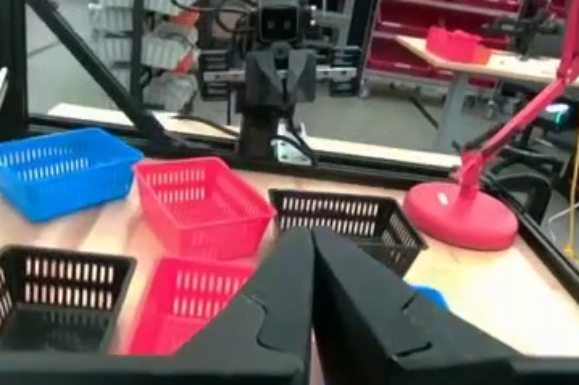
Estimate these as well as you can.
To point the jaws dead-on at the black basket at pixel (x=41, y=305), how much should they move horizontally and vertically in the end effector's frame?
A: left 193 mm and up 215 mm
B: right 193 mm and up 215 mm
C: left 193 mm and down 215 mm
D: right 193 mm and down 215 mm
C: left 193 mm and down 215 mm

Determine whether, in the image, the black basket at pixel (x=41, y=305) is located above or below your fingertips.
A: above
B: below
B: below

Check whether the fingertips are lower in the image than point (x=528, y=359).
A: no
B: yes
A: no

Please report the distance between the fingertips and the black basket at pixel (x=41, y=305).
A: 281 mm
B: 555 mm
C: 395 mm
C: 395 mm

